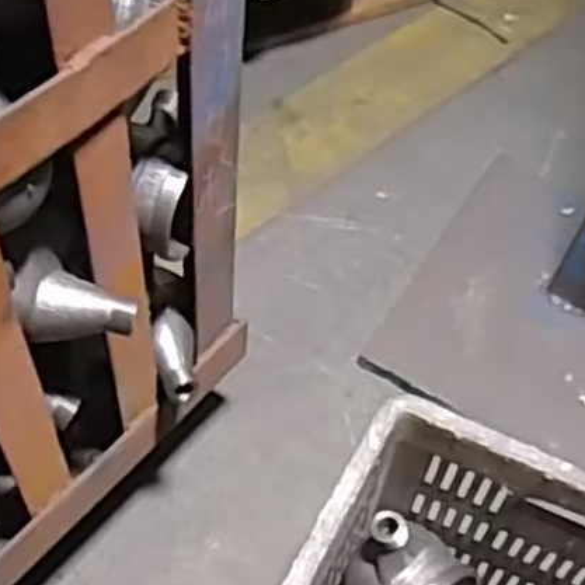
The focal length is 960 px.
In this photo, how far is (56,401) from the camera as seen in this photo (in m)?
0.649

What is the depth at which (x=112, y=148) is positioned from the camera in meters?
0.547

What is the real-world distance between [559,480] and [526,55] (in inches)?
32.43

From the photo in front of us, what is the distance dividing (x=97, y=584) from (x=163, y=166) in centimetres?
39.4

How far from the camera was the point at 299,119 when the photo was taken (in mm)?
1206

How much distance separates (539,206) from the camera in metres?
1.107

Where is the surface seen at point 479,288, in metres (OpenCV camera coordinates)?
(0.201, -0.003, 1.025)

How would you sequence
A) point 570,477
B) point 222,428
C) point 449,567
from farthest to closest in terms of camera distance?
1. point 222,428
2. point 449,567
3. point 570,477

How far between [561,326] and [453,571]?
0.406 m

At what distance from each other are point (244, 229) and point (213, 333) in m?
0.290

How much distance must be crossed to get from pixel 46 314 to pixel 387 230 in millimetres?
576

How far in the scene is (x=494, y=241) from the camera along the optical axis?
1.073 meters

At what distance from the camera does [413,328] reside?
99.4 centimetres

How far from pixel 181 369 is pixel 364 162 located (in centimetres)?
51.3

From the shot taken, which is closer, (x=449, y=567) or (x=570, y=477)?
(x=570, y=477)

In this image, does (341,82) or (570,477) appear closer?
(570,477)

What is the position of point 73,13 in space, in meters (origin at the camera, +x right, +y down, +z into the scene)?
(-0.102, -0.130, 0.465)

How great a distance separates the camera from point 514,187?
44.71 inches

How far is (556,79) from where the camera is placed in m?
1.277

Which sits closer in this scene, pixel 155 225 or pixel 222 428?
pixel 155 225

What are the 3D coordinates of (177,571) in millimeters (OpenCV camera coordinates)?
(-101, 246, 827)

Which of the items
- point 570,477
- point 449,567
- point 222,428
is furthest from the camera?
point 222,428

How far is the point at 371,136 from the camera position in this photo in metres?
1.212
